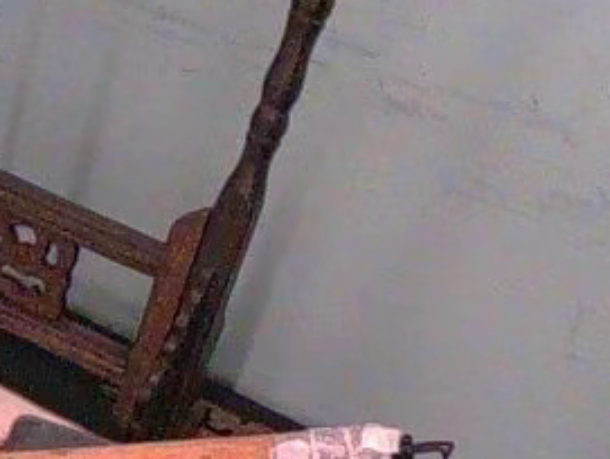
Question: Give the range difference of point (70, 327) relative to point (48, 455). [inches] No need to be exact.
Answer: ~4 inches

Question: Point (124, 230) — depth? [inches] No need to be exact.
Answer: ~13 inches

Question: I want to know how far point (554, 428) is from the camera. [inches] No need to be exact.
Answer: ~16 inches

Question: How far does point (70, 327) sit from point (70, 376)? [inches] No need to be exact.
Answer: ~3 inches

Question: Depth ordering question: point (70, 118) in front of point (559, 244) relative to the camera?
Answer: no

